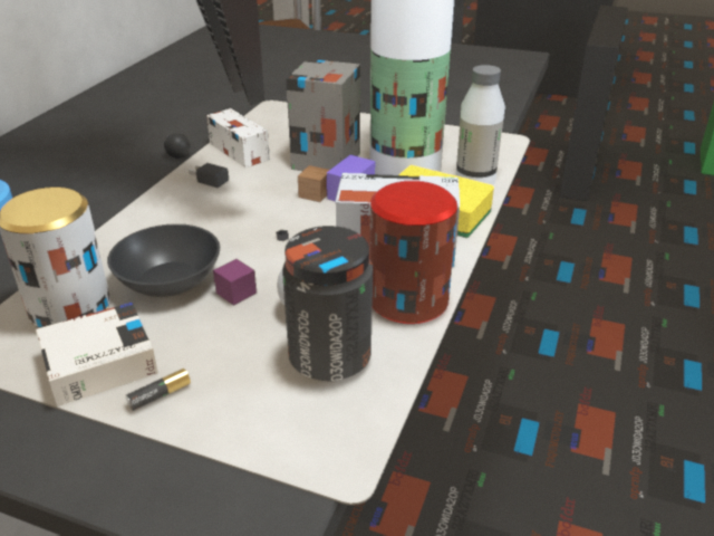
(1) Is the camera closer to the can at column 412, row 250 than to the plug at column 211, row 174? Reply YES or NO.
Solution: YES
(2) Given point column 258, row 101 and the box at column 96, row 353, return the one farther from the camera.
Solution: point column 258, row 101
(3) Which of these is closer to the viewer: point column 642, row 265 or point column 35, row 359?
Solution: point column 35, row 359
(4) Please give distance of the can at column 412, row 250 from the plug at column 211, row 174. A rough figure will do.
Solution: 348 mm
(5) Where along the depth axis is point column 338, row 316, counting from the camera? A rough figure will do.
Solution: 543 mm
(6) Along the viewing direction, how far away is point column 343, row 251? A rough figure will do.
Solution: 541 mm
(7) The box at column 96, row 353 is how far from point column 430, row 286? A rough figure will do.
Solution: 281 mm
